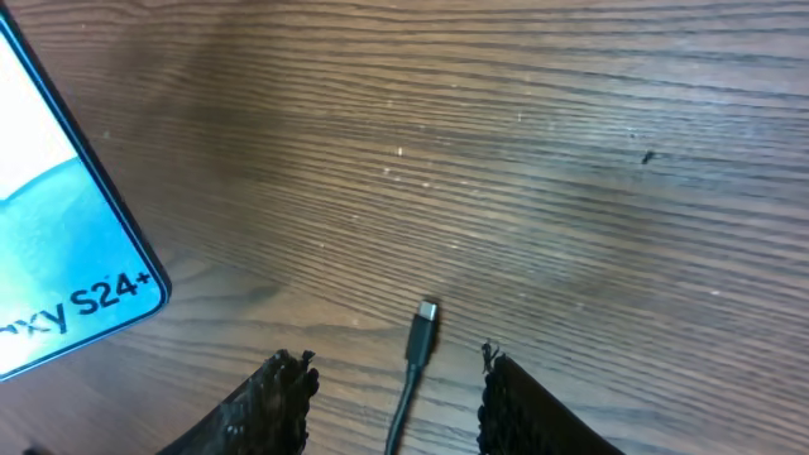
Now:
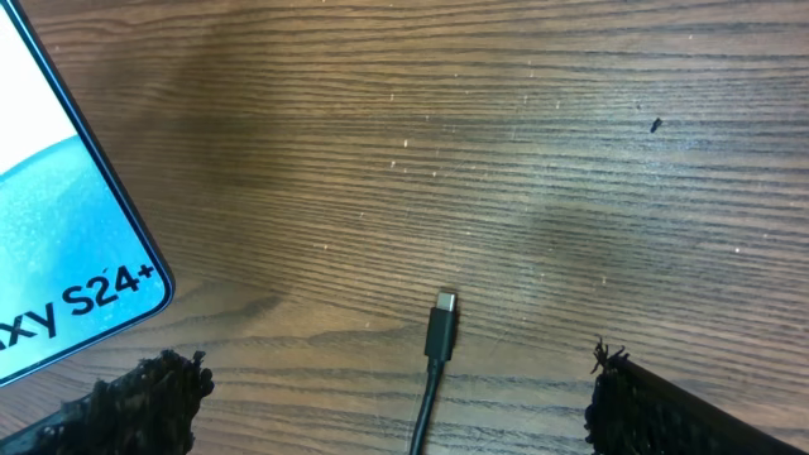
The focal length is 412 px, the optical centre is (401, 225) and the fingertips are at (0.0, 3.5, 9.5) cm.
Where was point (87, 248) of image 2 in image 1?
[91, 258]
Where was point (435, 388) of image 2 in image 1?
[413, 388]
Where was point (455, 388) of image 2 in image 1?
[432, 389]
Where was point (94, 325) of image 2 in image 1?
[99, 323]
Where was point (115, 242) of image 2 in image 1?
[116, 252]
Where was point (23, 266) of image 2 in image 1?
[35, 272]
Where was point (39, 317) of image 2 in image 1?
[51, 316]
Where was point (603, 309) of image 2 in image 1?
[576, 334]
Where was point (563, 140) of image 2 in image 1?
[553, 164]
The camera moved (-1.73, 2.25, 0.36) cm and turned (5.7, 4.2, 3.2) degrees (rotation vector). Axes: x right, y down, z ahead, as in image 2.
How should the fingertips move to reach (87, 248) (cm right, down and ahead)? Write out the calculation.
Same point in image 1: (91, 258)
Lens distortion: small
With the camera's turn undone = (91, 258) rotated by (-5.7, -4.2, -3.2) degrees = (39, 323)
Parallax in y = 323 − 248 = 75 px
Pixels from centre = 323 − 225 = 98 px
Depth = (focal length × move down − pixels from centre × move ahead) / parallax = (412 × 2.25 − 98 × 0.36) / 75 = (927 − 35.28) / 75 = 891.72 / 75 = 11.9 cm
Right of the camera = (x − centre x) × depth / focal length = (87 − 401) × 11.9 / 412 = -9.1 cm
Down from the camera = (y − centre y) × depth / focal length = (248 − 225) × 11.9 / 412 = 0.7 cm
From the fingertips = (right, down, depth) − fingertips = (-9.1, 0.7, 11.9) − (0.0, 3.5, 9.5) = (-9.1, -2.8, 2.4) cm
Between the fingers? no
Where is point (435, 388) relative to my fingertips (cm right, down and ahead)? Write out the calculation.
Same point in image 1: (413, 388)
Lens distortion: small
With the camera's turn undone = (413, 388) rotated by (-5.7, -4.2, -3.2) degrees = (393, 437)
Parallax in y = 437 − 388 = 49 px
Pixels from centre = 437 − 225 = 212 px
Depth = (focal length × move down − pixels from centre × move ahead) / parallax = (412 × 2.25 − 212 × 0.36) / 49 = (927 − 76.32) / 49 = 850.68 / 49 = 17.4 cm
Right of the camera = (x − centre x) × depth / focal length = (435 − 401) × 17.4 / 412 = 1.4 cm
Down from the camera = (y − centre y) × depth / focal length = (388 − 225) × 17.4 / 412 = 6.9 cm
From the fingertips = (right, down, depth) − fingertips = (1.4, 6.9, 17.4) − (0.0, 3.5, 9.5) = (1.4, 3.4, 7.9) cm
Between the fingers? no
